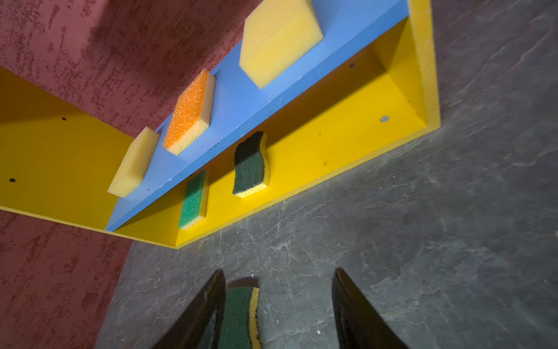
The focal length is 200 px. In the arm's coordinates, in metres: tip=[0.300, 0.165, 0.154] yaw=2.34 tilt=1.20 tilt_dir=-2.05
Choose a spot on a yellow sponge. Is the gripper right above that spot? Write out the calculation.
Yellow sponge: at (282, 27)
Where the gripper would land: (373, 302)
Error right in the image: about 0.030 m (as if seen from straight overhead; perspective puts the point's pixel left of the landing spot)
Error up in the image: about 0.163 m
Image right, in the arm's axes = (cos(yaw), sin(yaw)) = (cos(2.34), sin(2.34)) = (-0.696, 0.718)
Image up, in the arm's axes = (-sin(yaw), cos(yaw)) = (-0.718, -0.696)
Move = error right * image right + error up * image up = 0.030 * (-0.696, 0.718) + 0.163 * (-0.718, -0.696) = (-0.138, -0.092) m
Goal = tip + move = (0.300, 0.165) + (-0.138, -0.092) = (0.162, 0.073) m
Length of the move = sqrt((-0.138)^2 + (-0.092)^2) = 0.166 m
Lined up (within 0.02 m)? 0.166 >= 0.02, so no
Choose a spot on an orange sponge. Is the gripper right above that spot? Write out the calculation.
Orange sponge: at (190, 120)
Where the gripper would land: (373, 302)
Error right in the image: about -0.109 m
Error up in the image: about 0.166 m
Image right, in the arm's axes = (cos(yaw), sin(yaw)) = (cos(2.34), sin(2.34)) = (-0.696, 0.718)
Image up, in the arm's axes = (-sin(yaw), cos(yaw)) = (-0.718, -0.696)
Move = error right * image right + error up * image up = -0.109 * (-0.696, 0.718) + 0.166 * (-0.718, -0.696) = (-0.043, -0.194) m
Goal = tip + move = (0.300, 0.165) + (-0.043, -0.194) = (0.257, -0.029) m
Length of the move = sqrt((-0.043)^2 + (-0.194)^2) = 0.199 m
Lined up (within 0.02 m)? 0.199 >= 0.02, so no
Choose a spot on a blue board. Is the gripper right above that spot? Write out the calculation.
Blue board: at (353, 22)
Where the gripper would land: (373, 302)
Error right in the image: about 0.075 m (as if seen from straight overhead; perspective puts the point's pixel left of the landing spot)
Error up in the image: about 0.155 m
Image right, in the arm's axes = (cos(yaw), sin(yaw)) = (cos(2.34), sin(2.34)) = (-0.696, 0.718)
Image up, in the arm's axes = (-sin(yaw), cos(yaw)) = (-0.718, -0.696)
Move = error right * image right + error up * image up = 0.075 * (-0.696, 0.718) + 0.155 * (-0.718, -0.696) = (-0.163, -0.054) m
Goal = tip + move = (0.300, 0.165) + (-0.163, -0.054) = (0.137, 0.111) m
Length of the move = sqrt((-0.163)^2 + (-0.054)^2) = 0.172 m
Lined up (within 0.02 m)? 0.172 >= 0.02, so no
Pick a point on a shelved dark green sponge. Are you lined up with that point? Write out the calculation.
Shelved dark green sponge: at (250, 158)
Where the gripper would land: (373, 302)
Error right in the image: about -0.141 m
Error up in the image: about 0.208 m
Image right, in the arm's axes = (cos(yaw), sin(yaw)) = (cos(2.34), sin(2.34)) = (-0.696, 0.718)
Image up, in the arm's axes = (-sin(yaw), cos(yaw)) = (-0.718, -0.696)
Move = error right * image right + error up * image up = -0.141 * (-0.696, 0.718) + 0.208 * (-0.718, -0.696) = (-0.051, -0.246) m
Goal = tip + move = (0.300, 0.165) + (-0.051, -0.246) = (0.249, -0.081) m
Length of the move = sqrt((-0.051)^2 + (-0.246)^2) = 0.251 m
Lined up (within 0.02 m)? 0.251 >= 0.02, so no
